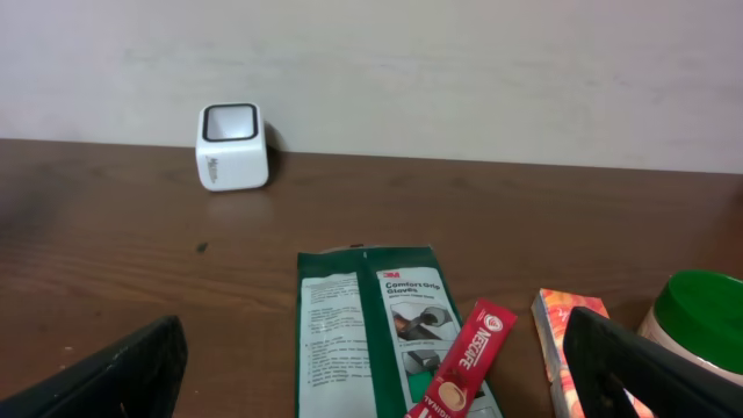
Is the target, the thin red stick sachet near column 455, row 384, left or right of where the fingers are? Right.
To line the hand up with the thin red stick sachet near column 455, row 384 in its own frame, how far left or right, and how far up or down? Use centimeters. 5.7cm to the right, 13.6cm down.
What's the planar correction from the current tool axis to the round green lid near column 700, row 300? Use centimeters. 20.7cm to the right, 7.8cm down.
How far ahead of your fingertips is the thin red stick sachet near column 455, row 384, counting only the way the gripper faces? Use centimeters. 10.4cm.
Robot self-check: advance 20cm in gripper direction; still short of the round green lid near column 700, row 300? Nope.
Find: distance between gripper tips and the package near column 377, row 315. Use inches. 8.5in.
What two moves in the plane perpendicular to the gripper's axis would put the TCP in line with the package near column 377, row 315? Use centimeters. 0.7cm to the right, 13.5cm down.
